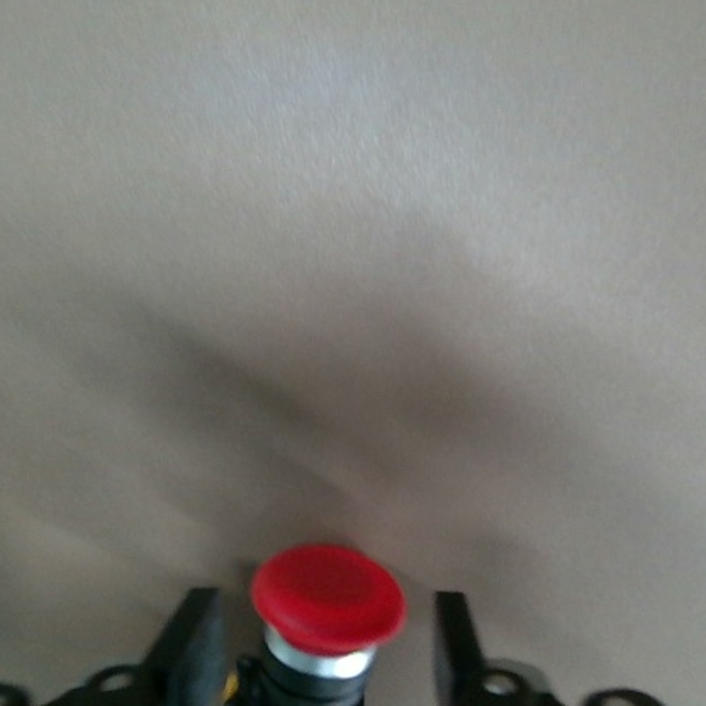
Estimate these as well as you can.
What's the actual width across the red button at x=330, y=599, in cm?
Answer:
3.9 centimeters
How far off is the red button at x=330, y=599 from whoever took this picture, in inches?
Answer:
6.6 inches
